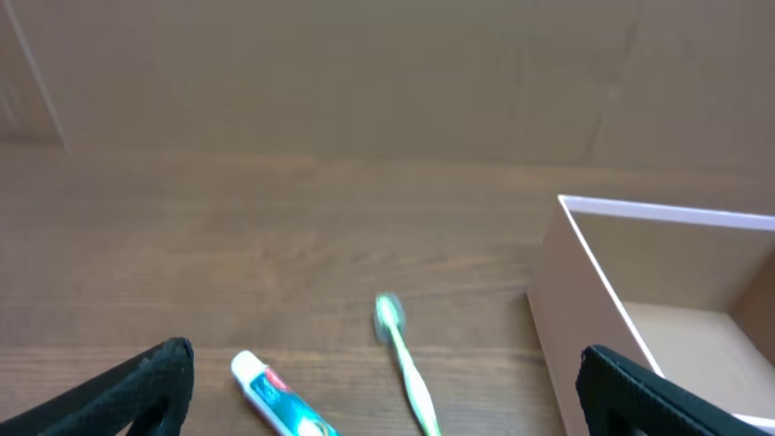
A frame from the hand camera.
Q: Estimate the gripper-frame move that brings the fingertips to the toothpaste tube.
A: Left: 8.2 centimeters, then down: 13.0 centimeters, then forward: 10.8 centimeters.
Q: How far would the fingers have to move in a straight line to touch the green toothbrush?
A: About 21.8 centimeters.
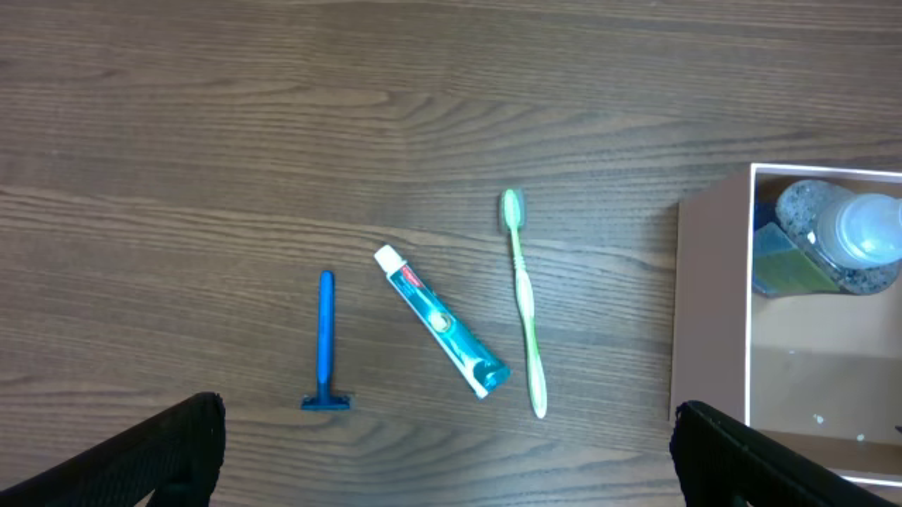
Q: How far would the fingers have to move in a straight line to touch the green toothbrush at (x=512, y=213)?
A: About 29.1 centimeters.
